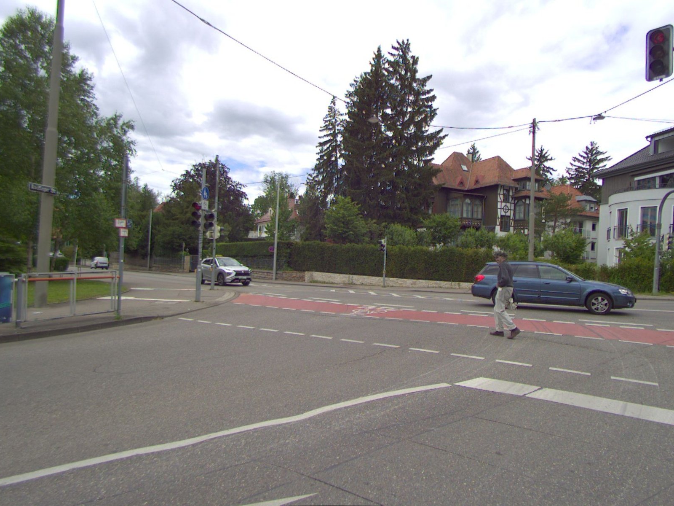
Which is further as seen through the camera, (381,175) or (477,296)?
(381,175)

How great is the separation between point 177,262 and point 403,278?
106 ft

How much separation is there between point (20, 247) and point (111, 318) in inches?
755

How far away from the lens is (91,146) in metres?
20.6

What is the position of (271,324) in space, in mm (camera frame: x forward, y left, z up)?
(8860, 1410, -1456)

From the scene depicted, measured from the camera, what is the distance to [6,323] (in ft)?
25.8

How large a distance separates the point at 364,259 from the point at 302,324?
22.8 metres

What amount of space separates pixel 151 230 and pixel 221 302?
5266 cm

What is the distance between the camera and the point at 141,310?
9927 millimetres

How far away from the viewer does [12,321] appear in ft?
26.3

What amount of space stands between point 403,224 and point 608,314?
26.9 m

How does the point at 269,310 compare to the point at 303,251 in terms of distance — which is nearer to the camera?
the point at 269,310

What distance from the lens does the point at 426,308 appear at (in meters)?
11.8

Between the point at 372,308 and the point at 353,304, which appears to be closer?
the point at 372,308

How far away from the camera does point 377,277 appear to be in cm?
3036

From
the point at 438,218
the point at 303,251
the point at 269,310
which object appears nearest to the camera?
the point at 269,310

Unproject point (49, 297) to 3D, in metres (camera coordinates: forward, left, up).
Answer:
(11.75, 8.16, -1.23)

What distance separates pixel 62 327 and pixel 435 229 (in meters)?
33.8

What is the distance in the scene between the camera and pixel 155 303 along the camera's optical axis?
451 inches

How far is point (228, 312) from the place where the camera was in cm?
1054

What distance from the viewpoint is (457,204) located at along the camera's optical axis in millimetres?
53327

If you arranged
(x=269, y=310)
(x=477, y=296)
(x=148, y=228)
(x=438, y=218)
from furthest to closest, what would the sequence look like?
(x=148, y=228) → (x=438, y=218) → (x=477, y=296) → (x=269, y=310)

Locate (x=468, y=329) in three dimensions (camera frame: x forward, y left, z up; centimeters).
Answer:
(833, -264, -148)
